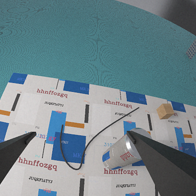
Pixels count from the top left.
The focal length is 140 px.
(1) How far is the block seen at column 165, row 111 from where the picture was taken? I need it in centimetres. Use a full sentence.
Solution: The block seen at column 165, row 111 appears at a camera distance of 40.1 cm.
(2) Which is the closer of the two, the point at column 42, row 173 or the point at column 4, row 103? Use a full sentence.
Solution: The point at column 42, row 173 and the point at column 4, row 103 differ in depth, and the closer of them is the point at column 42, row 173.
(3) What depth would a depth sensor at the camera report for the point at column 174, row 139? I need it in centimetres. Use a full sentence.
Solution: Measured from the camera, the point at column 174, row 139 is 39.5 cm away.
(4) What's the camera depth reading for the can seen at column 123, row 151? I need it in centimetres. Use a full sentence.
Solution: In this image, the depth of the can seen at column 123, row 151 is roughly 21.3 cm.
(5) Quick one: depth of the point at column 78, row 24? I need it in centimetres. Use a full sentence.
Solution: The picture puts the point at column 78, row 24 at a depth of 200.4 cm.
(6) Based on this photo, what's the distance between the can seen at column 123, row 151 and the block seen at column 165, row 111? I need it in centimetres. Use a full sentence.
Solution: The actual distance between the can seen at column 123, row 151 and the block seen at column 165, row 111 is close to 25.5 cm.
